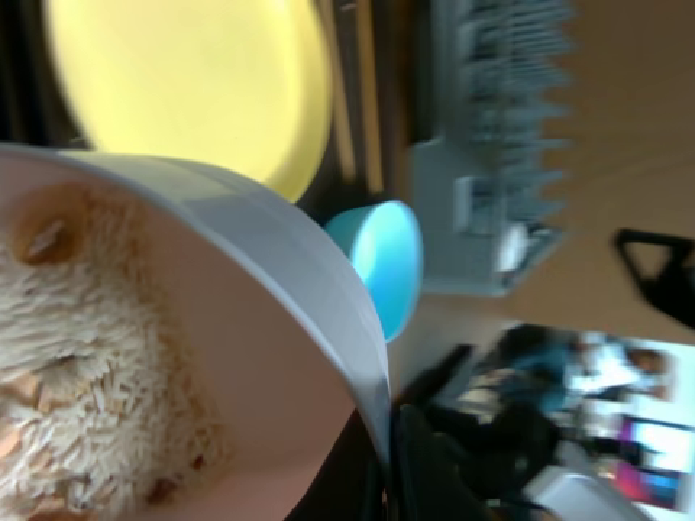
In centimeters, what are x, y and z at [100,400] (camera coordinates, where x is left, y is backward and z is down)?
(6.8, -13.3, 3.8)

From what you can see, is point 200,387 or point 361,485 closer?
point 361,485

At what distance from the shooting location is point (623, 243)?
375mm

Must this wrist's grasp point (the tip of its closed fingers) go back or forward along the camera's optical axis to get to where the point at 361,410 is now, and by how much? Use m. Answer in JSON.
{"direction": "back", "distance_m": 0.019}

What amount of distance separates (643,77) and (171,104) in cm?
87.0

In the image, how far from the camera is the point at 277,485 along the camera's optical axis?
13.3cm

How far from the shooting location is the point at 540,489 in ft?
1.508

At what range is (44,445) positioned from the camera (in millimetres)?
129

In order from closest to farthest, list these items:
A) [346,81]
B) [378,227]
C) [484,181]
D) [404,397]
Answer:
[346,81], [378,227], [484,181], [404,397]

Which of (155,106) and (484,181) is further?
(484,181)

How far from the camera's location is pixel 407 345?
21.66 inches

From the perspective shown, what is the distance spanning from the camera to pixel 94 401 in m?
0.133

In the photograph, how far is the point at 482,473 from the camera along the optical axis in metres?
0.481

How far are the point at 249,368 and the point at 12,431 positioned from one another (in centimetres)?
6.1

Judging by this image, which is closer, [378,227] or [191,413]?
[191,413]

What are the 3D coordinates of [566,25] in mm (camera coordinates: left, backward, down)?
(-414, -856, -444)

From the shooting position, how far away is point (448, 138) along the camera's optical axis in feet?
1.586

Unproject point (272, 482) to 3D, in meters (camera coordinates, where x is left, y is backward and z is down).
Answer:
(0.021, -0.134, 0.063)

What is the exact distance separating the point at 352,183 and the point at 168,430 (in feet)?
1.006

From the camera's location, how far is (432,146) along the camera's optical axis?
49.5 centimetres

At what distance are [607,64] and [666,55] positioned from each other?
95mm

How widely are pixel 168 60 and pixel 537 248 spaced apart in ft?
1.942

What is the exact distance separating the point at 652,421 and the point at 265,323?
331.7 centimetres

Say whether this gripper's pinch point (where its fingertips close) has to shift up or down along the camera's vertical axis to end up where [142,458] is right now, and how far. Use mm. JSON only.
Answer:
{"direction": "down", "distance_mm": 22}

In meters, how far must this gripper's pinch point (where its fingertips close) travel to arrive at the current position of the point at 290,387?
0.040

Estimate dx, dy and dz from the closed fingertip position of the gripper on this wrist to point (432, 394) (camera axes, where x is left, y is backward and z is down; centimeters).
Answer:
(-10.3, -50.0, 13.7)

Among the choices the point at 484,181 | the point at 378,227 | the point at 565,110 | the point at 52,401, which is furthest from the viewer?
the point at 565,110
